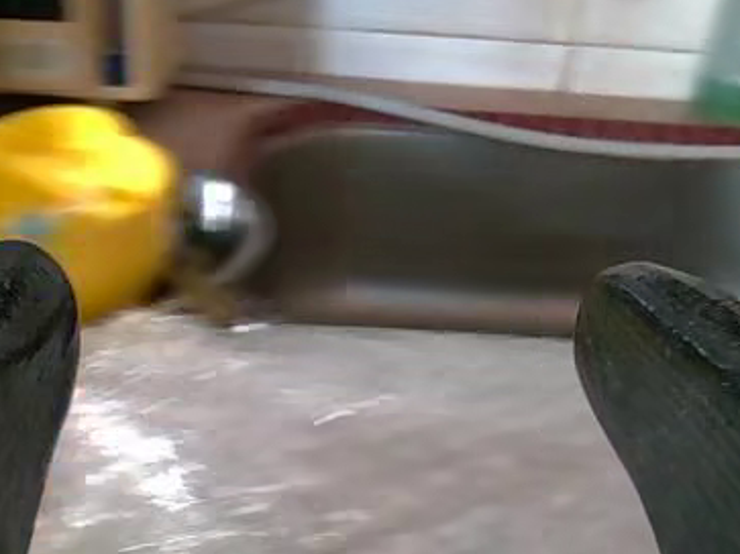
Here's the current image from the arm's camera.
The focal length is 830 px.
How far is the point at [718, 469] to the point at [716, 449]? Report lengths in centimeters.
about 0.2 centimeters
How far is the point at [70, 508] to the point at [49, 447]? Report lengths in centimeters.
about 12.0 centimeters
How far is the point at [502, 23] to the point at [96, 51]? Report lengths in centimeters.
about 31.2 centimeters
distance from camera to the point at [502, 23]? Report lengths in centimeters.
about 62.8 centimeters
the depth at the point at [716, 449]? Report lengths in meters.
about 0.077 meters
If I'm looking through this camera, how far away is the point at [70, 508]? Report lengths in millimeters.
about 196 millimeters
